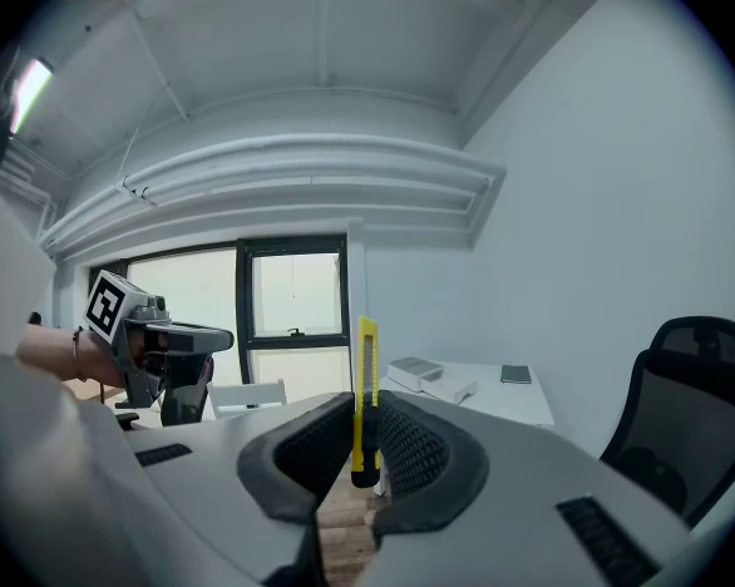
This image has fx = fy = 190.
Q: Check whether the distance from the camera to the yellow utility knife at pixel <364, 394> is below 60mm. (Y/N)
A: N.
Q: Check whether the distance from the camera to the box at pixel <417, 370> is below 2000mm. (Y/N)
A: Y.
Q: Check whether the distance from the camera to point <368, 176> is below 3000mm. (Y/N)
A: Y.
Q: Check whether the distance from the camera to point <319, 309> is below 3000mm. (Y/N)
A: Y.
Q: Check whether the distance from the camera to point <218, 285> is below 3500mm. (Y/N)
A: Y.
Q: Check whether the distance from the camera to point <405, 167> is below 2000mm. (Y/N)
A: Y.
